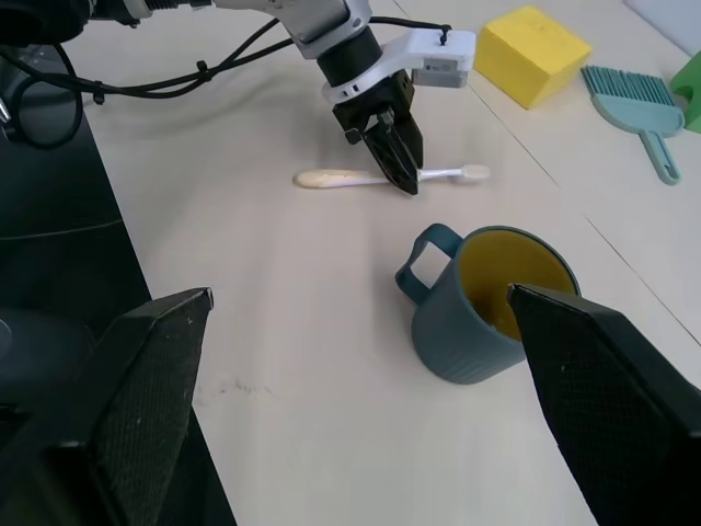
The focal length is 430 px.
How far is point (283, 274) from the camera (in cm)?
34.9
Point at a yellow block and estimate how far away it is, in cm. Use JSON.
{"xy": [529, 55], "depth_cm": 48.1}
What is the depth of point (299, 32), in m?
0.303
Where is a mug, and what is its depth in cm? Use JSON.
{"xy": [466, 336], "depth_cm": 25.3}
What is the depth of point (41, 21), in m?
0.227
